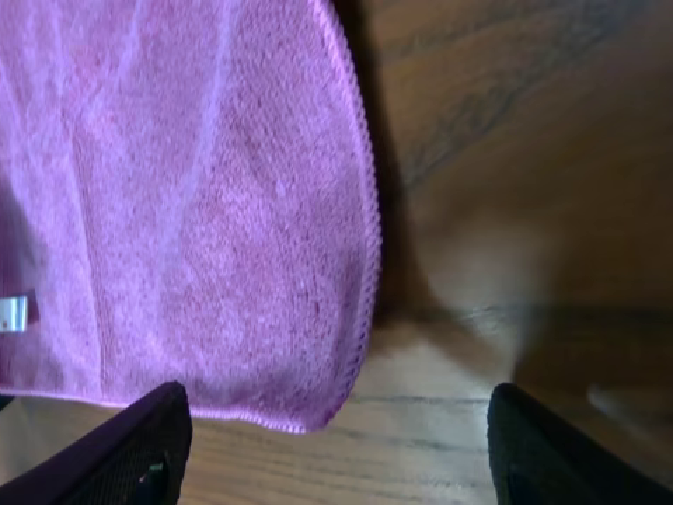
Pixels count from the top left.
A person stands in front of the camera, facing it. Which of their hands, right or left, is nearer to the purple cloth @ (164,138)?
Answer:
Right.
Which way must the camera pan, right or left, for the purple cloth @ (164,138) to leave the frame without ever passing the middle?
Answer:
Right.
